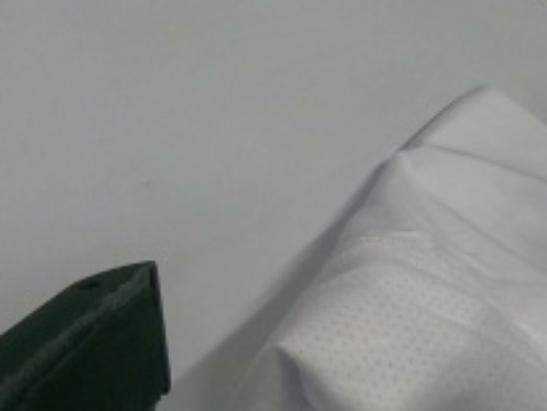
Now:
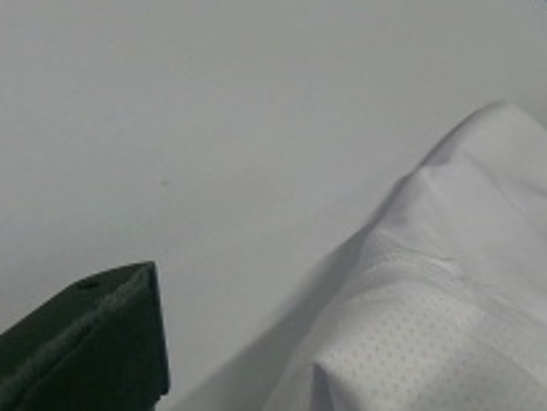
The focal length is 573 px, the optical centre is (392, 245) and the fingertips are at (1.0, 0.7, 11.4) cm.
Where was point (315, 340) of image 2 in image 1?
[283, 326]
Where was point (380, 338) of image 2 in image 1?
[341, 321]
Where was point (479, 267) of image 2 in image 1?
[453, 246]
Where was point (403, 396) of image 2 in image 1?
[365, 375]
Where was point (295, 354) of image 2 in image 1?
[267, 340]
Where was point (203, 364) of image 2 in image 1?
[188, 355]
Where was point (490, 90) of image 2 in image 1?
[472, 76]
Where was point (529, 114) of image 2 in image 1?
[511, 97]
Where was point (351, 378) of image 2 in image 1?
[312, 360]
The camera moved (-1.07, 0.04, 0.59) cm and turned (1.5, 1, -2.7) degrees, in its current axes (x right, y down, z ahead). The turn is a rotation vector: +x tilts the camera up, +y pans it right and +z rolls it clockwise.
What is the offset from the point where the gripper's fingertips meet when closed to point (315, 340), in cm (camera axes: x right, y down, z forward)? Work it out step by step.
Same point in image 1: (283, 326)
Lens distortion: small
Without the rotation = (283, 326) rotated by (-1.5, -1, 2.7) degrees = (268, 336)
Disparity in x = 268 - 315 = -47 px
Pixels from centre = 268 - 392 = -124 px
Depth = (focal length * move right - pixels from centre * move ahead) / disparity = (573 * (-1.07) - (-124) * 0.59) / (-47) = (-613.11 - (-73.16)) / (-47) = -539.95 / (-47) = 11.5 cm
Right of the camera = (x - centre x) * depth / focal length = (315 - 392) * 11.5 / 573 = -1.5 cm
Down from the camera = (y - centre y) * depth / focal length = (340 - 245) * 11.5 / 573 = 1.9 cm
Offset = (right, down, depth) - fingertips = (-1.5, 1.9, 11.5) - (1.0, 0.7, 11.4) = (-2.5, 1.2, 0.1) cm
Between the fingers? maybe
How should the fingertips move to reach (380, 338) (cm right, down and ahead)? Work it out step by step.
Same point in image 1: (341, 321)
Lens distortion: small
Without the rotation = (341, 321) rotated by (-1.5, -1, 2.7) degrees = (327, 334)
Disparity in x = 327 - 380 = -53 px
Pixels from centre = 327 - 392 = -65 px
Depth = (focal length * move right - pixels from centre * move ahead) / disparity = (573 * (-1.07) - (-65) * 0.59) / (-53) = (-613.11 - (-38.35)) / (-53) = -574.76 / (-53) = 10.8 cm
Right of the camera = (x - centre x) * depth / focal length = (380 - 392) * 10.8 / 573 = -0.2 cm
Down from the camera = (y - centre y) * depth / focal length = (338 - 245) * 10.8 / 573 = 1.8 cm
Offset = (right, down, depth) - fingertips = (-0.2, 1.8, 10.8) - (1.0, 0.7, 11.4) = (-1.2, 1.1, -0.6) cm
Between the fingers? yes
